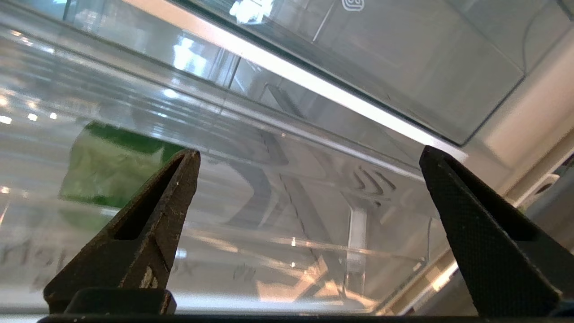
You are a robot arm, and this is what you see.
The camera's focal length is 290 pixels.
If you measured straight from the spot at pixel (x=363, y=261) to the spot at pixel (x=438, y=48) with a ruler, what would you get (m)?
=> 0.205m
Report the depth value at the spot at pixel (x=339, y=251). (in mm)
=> 291mm
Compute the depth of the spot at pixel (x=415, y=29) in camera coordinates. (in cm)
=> 17.9cm
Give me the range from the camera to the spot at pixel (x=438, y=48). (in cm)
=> 19.1cm
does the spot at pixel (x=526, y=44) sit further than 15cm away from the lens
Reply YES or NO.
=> YES
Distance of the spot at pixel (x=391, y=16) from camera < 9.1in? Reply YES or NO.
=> YES
